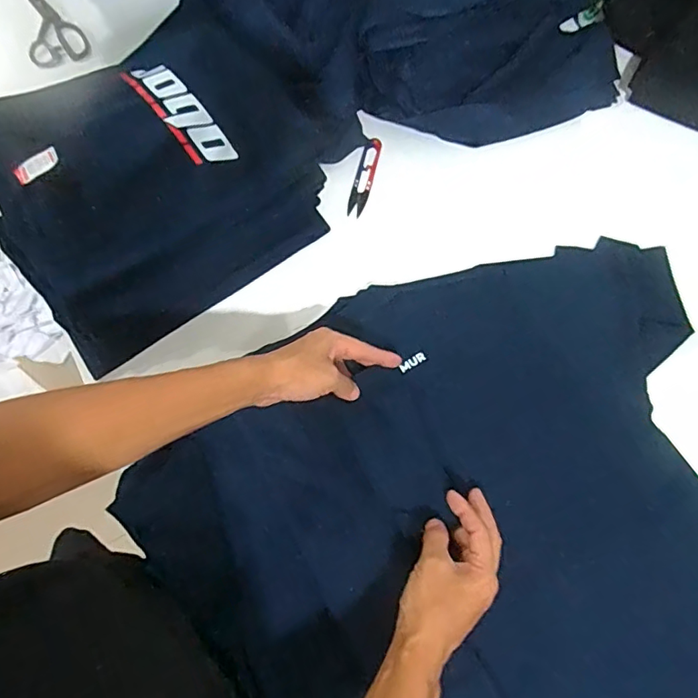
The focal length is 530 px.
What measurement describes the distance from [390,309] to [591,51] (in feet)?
1.580

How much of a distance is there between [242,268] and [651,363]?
488mm

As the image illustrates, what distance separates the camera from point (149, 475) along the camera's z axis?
577 mm

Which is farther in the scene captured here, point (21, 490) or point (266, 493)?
point (266, 493)

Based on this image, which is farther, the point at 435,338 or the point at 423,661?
the point at 435,338

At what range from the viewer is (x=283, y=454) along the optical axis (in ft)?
1.977

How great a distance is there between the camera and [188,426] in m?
0.470

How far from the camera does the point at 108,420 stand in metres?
0.412

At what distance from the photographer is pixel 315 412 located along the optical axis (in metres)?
0.610

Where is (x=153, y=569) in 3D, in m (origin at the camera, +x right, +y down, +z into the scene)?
(-0.200, 0.225, 0.545)

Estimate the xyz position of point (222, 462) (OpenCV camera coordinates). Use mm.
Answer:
(-142, 127, 595)

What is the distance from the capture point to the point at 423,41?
2.237 ft

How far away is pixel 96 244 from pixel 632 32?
0.760 meters

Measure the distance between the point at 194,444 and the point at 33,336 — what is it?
1295mm

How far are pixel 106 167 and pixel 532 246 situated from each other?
509 millimetres

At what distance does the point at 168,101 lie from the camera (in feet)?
1.907

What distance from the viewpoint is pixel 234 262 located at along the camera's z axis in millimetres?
635

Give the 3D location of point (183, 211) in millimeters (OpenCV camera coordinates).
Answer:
(-186, -155, 589)

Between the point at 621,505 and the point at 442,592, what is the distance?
0.266 meters

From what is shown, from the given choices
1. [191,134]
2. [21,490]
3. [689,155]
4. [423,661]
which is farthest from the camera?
[689,155]

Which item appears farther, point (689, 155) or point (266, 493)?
point (689, 155)

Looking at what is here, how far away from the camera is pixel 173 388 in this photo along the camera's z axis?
0.449m

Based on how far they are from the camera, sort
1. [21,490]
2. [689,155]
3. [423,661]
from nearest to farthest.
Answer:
[21,490] < [423,661] < [689,155]
